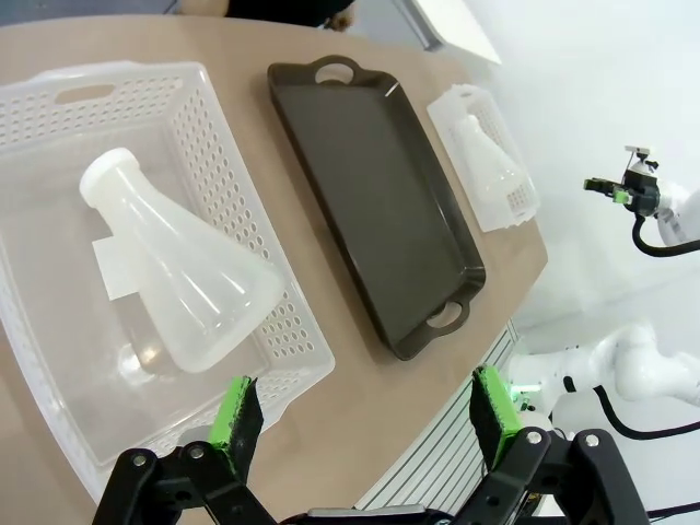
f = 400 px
The white label at (x=111, y=268) lies at roughly 28 centimetres from the camera.
Measured from the camera, the spot at pixel (x=646, y=416) is 142 centimetres away.
Seen from the camera, the spot at pixel (x=224, y=51) lies at a depth of 42 centimetres.
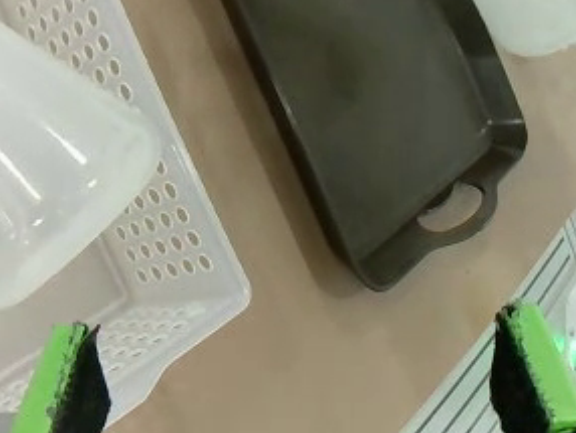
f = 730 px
The spot at pixel (x=381, y=43) lies at roughly 55 centimetres from the camera.
Measured from the camera, the spot at pixel (x=291, y=111) is 44 centimetres away.
Seen from the camera, the spot at pixel (x=417, y=291) lies at a depth of 53 centimetres.
